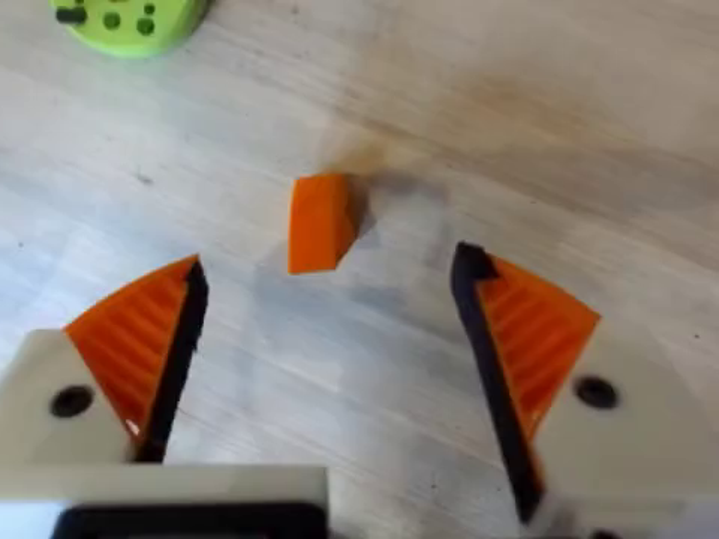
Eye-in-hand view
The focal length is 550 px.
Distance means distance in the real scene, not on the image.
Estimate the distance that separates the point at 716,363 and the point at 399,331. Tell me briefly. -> About 6.5 inches.
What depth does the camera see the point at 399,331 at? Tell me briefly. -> 12.2 inches or so.
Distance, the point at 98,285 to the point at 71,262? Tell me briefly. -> 0.9 inches or so.
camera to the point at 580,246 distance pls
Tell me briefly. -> Its depth is about 11.8 inches.
